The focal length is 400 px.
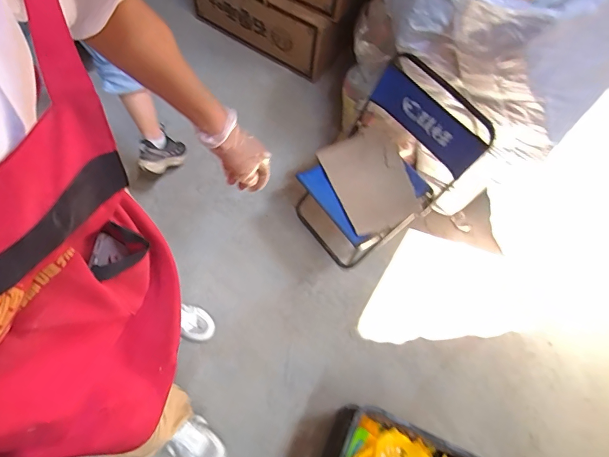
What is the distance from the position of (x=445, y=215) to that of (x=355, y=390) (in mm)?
693

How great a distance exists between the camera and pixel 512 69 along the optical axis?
912mm

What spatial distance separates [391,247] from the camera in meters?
1.388

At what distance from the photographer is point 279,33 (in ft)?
5.171

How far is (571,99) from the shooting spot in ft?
3.143

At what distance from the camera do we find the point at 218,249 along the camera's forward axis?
1.367 meters

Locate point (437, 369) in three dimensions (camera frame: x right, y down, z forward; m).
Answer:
(0.410, 0.437, 1.265)

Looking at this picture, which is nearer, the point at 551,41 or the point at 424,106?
the point at 551,41

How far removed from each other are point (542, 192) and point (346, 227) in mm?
682

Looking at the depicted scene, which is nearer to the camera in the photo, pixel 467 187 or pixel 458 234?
pixel 467 187

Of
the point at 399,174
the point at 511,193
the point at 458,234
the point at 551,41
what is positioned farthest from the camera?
the point at 458,234

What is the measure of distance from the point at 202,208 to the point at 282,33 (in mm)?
766

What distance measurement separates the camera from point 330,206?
1129 millimetres

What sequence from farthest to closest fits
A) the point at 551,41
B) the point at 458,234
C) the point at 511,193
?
the point at 458,234 > the point at 511,193 > the point at 551,41

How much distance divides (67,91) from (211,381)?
1.120 m

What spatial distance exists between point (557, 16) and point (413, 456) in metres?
1.019

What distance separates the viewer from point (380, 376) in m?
1.245

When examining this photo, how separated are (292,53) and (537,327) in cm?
135.3

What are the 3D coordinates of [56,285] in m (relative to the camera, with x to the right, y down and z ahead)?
(-0.258, 0.059, 0.396)

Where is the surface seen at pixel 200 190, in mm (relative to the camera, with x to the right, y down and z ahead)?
(-384, -140, 1431)

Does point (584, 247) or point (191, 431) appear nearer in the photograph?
point (191, 431)

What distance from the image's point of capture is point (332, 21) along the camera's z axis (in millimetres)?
1458

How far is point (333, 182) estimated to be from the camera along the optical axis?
1.191 meters
